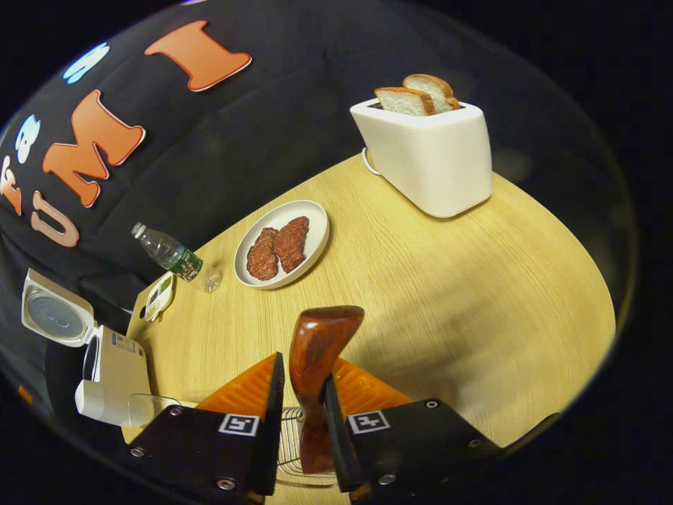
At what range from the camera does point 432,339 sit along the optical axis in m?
0.20

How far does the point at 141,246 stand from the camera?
0.52 meters

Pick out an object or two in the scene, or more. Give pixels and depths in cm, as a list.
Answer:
- wooden spoon [318, 351]: 9.6 cm

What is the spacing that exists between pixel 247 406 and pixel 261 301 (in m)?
0.28

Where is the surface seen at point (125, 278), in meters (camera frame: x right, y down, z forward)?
(-0.761, 0.105, 0.539)

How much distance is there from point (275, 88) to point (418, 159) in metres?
0.37

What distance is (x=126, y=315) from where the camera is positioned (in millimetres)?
607

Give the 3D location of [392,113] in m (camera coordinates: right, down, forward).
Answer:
(0.075, -0.184, 0.211)

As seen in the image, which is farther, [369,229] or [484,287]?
[369,229]

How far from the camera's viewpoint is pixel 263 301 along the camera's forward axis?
0.34 m

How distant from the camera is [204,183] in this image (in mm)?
463

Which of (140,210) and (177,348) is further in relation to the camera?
(140,210)

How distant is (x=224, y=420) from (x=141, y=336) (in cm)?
70.2

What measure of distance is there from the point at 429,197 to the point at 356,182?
217mm

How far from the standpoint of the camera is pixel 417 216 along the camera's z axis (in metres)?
0.32

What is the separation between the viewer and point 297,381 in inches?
3.99

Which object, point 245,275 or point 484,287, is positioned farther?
point 245,275

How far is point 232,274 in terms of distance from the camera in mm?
423
